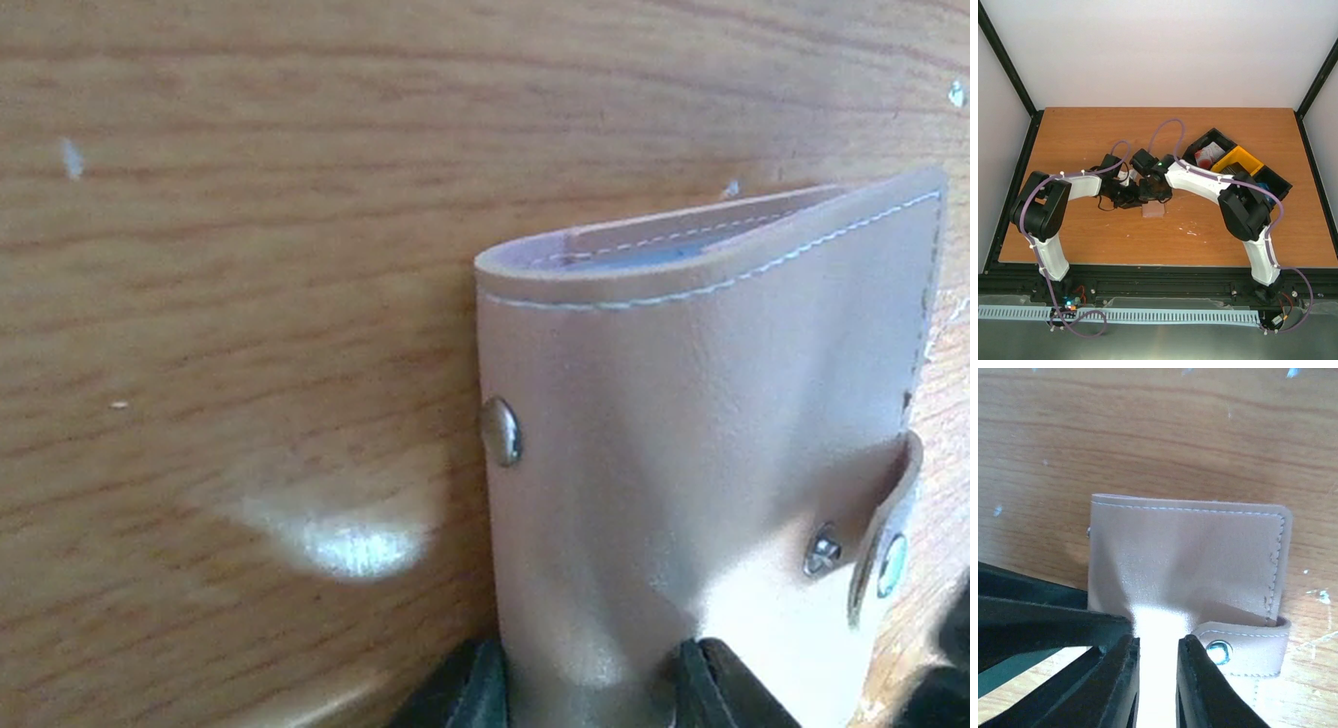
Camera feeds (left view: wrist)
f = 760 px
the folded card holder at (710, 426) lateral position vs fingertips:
1.3 cm to the right
